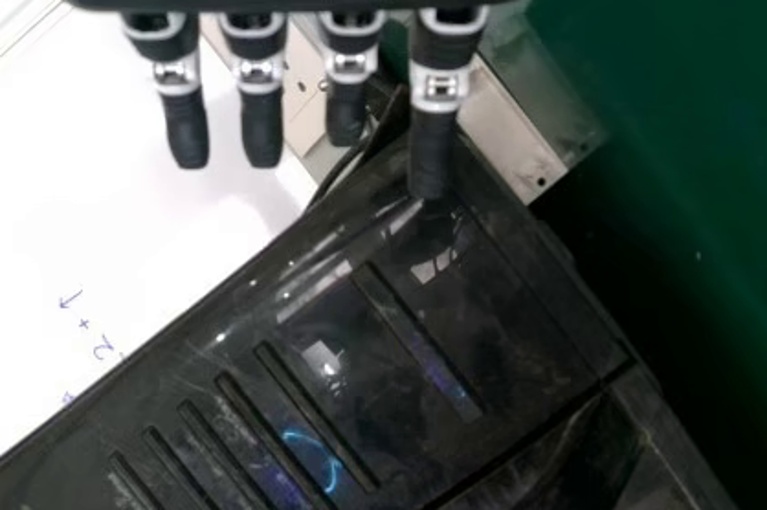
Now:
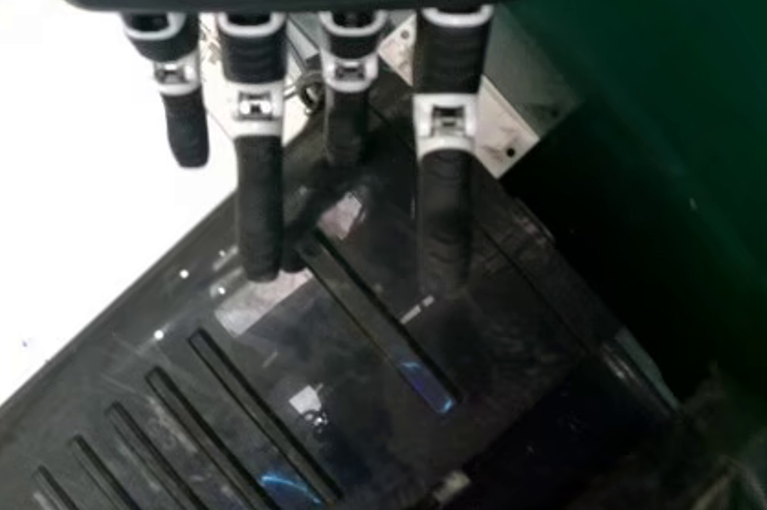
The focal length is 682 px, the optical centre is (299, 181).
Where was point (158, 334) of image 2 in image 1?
[220, 337]
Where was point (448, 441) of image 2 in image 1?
[474, 445]
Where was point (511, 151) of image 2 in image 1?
[541, 180]
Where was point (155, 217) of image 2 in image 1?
[192, 192]
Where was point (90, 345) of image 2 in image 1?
[164, 348]
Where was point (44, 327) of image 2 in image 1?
[83, 291]
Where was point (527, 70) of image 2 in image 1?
[561, 108]
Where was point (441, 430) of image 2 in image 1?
[468, 436]
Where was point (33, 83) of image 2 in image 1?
[76, 56]
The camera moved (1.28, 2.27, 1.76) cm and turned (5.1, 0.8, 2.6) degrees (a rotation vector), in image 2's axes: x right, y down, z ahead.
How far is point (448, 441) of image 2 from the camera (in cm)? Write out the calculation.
Match in image 1: (474, 445)
Lens distortion: too large to triangulate
Depth by eye ~ 13.5 cm
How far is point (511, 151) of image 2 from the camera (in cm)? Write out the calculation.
Match in image 1: (541, 180)
Lens distortion: too large to triangulate
Depth by eye ~ 18.3 cm
